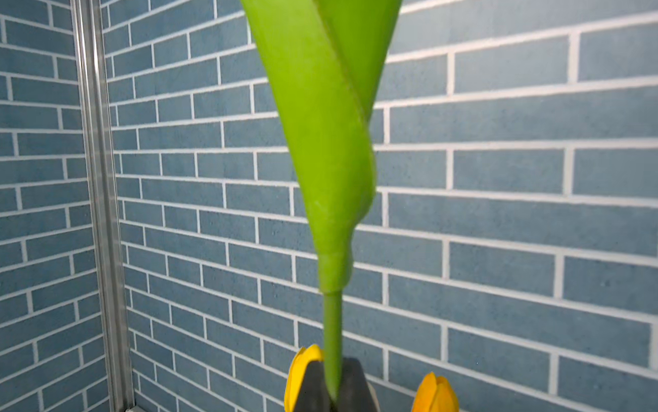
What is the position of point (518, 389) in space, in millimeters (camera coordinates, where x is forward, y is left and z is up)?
(326, -172, -154)

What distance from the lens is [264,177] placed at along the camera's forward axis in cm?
45.0

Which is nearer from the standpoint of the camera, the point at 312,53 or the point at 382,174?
the point at 312,53

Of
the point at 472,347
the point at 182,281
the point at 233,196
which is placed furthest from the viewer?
the point at 182,281

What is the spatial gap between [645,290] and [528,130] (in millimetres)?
139

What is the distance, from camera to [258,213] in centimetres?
46.6

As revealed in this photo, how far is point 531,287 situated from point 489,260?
3.7 cm

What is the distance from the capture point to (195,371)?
0.597 m

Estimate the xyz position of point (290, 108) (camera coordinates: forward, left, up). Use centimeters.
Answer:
(6.7, 0.8, 1.8)

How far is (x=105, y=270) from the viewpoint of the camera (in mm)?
650

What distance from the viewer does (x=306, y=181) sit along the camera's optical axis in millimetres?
73

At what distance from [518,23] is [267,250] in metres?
0.367

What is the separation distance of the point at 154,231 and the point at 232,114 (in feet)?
0.887

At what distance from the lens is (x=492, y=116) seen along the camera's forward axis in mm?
297

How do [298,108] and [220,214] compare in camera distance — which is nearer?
[298,108]

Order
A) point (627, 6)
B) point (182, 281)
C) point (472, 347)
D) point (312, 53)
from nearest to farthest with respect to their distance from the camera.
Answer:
point (312, 53), point (627, 6), point (472, 347), point (182, 281)

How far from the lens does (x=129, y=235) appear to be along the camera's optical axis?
64.2 cm

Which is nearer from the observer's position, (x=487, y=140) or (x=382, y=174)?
(x=487, y=140)

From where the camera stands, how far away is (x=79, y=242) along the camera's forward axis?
0.623 meters

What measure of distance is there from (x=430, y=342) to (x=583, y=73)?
265mm

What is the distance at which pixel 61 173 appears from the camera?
58.7 cm

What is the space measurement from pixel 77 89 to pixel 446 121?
638 mm

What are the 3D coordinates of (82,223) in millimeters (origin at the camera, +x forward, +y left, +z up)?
(623, 453, -29)
